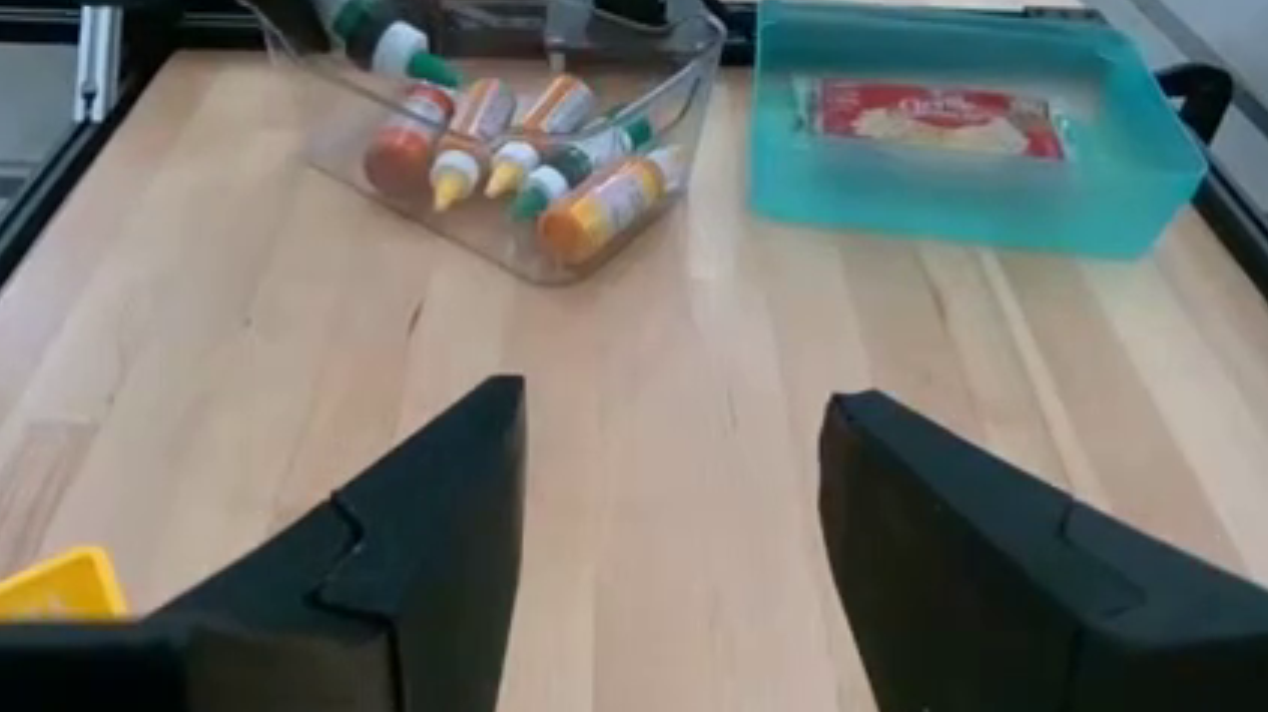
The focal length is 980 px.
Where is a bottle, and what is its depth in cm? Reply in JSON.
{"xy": [584, 223], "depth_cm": 53.2}
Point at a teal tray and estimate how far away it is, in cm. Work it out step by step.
Location: (1092, 202)
Opposite edges: (752, 109), (1198, 148)
Size in the image = sqrt((1198 - 752)**2 + (148 - 109)**2) = 448 px
Actual size ~ 27.5 cm
Distance = focal length * actual size / size in the image = 980 * 27.5 / 448 = 60.2 cm
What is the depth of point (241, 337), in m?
0.51
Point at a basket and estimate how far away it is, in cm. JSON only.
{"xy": [518, 34], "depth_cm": 73.7}
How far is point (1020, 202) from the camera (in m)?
0.56
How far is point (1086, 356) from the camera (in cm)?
51.7
